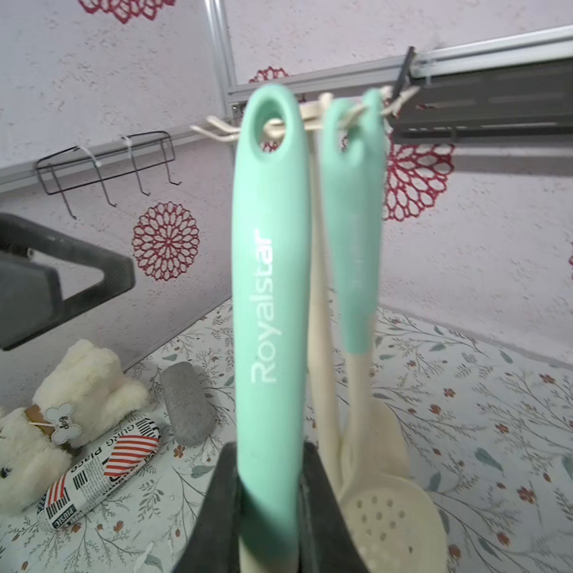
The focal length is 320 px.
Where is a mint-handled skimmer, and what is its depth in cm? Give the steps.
Pixel: (270, 209)
Edges: (233, 327), (307, 329)
Size in pixels = sqrt((307 - 233)^2 + (329 - 327)^2) = 74 px
True size ≈ 1.6 cm
Distance from the camera = focal length * true size / size in pixels = 320 * 1.6 / 74 = 6.9 cm
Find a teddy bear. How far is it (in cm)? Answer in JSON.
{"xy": [22, 442], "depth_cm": 43.0}
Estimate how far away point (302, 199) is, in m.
0.066
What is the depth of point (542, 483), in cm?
37.3
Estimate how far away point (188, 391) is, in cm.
52.5
